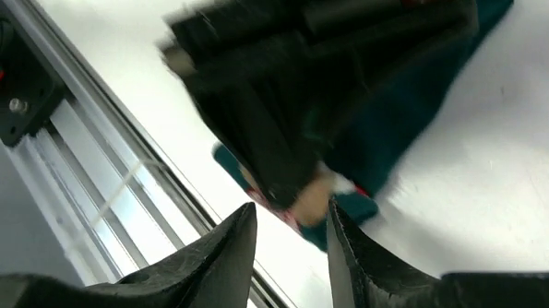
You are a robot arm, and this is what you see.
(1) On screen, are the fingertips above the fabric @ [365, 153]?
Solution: No.
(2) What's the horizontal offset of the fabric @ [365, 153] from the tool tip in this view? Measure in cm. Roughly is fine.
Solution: That's 4cm to the right.
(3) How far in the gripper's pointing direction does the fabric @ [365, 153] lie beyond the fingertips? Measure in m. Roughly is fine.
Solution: Approx. 0.04m.
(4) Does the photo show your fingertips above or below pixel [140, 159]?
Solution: The fingertips appear below pixel [140, 159] in the photo.
